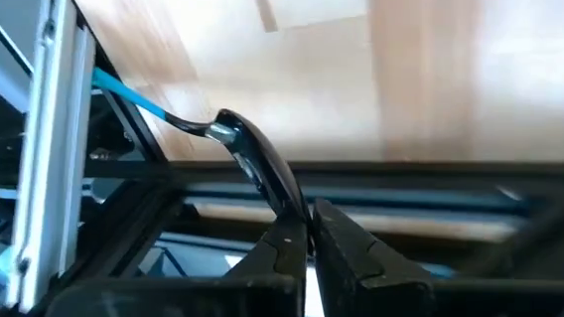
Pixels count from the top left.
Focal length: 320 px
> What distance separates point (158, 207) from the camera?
19.0cm
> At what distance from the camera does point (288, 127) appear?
14.8cm
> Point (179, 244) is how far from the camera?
19.5cm
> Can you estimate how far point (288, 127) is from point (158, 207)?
9.7cm
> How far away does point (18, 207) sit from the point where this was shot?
14.3cm
